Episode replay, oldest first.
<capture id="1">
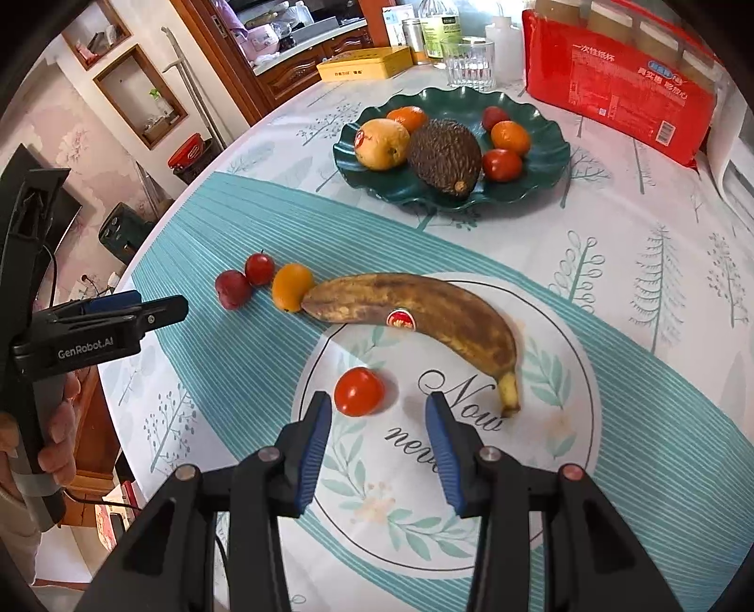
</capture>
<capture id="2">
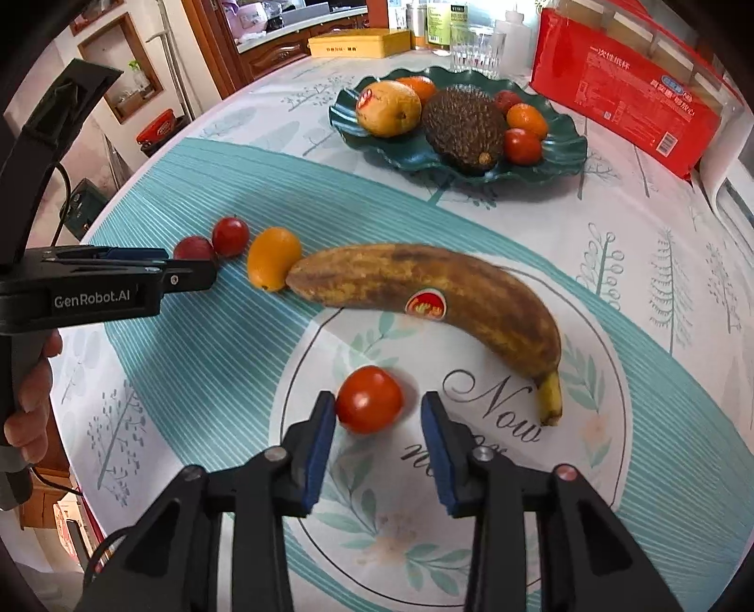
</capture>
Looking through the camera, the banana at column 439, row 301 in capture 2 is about 4.9 inches away.
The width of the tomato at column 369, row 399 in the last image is 1.2 inches.
